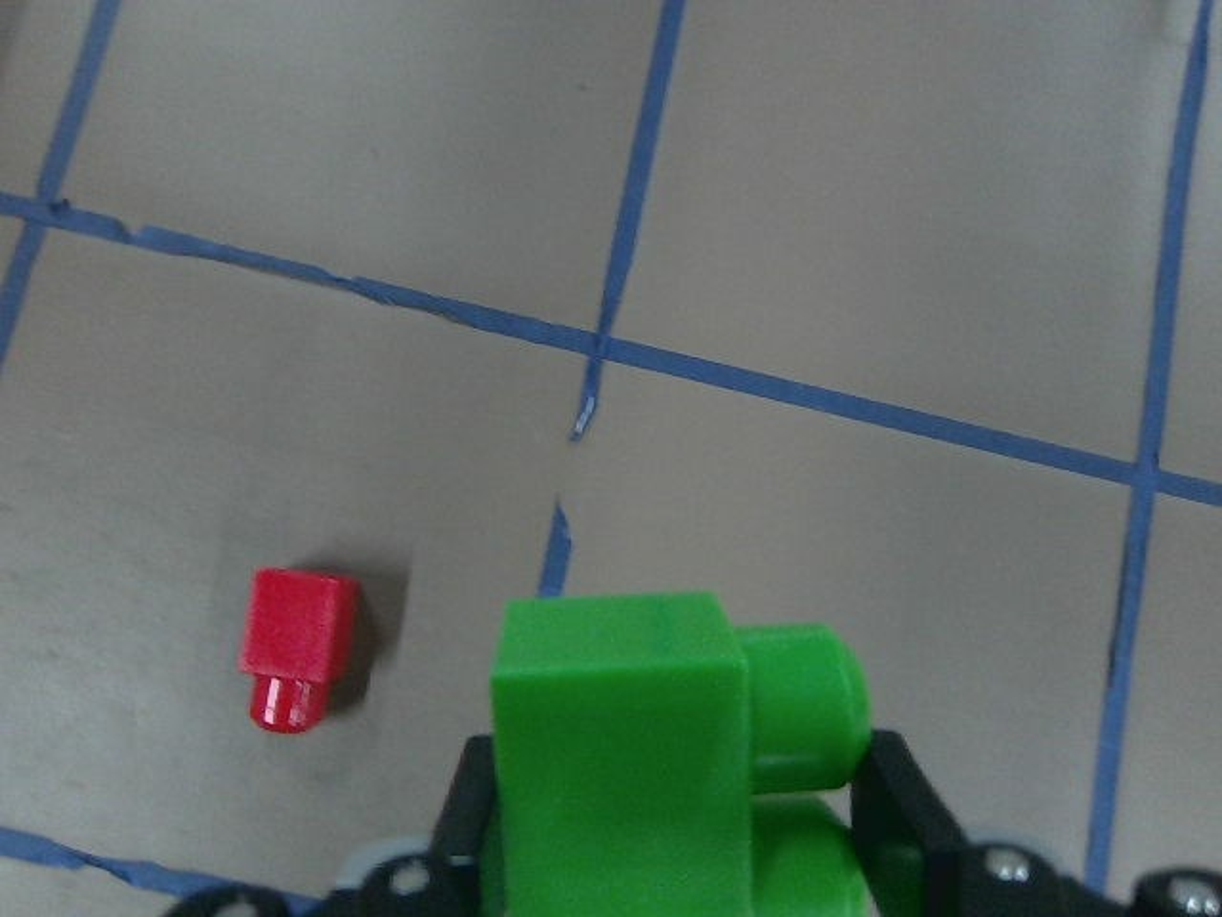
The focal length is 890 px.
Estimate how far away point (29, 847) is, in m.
0.334
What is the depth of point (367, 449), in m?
0.360
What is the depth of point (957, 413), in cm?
37.8
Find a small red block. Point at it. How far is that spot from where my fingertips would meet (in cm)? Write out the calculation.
Where the fingertips would meet: at (680, 778), depth ~ 16.0 cm
Small red block: at (302, 612), depth ~ 31.9 cm
Forward = object depth - fingertip depth = 31.9 - 16.0 = 15.9 cm
Right of the fingertips ~ -12.4 cm
Down from the fingertips ~ -0.2 cm
Straight-line distance = sqrt(forward**2 + right**2 + down**2) = sqrt(15.9**2 + (-12.4)**2 + (-0.2)**2) = 20.2 cm
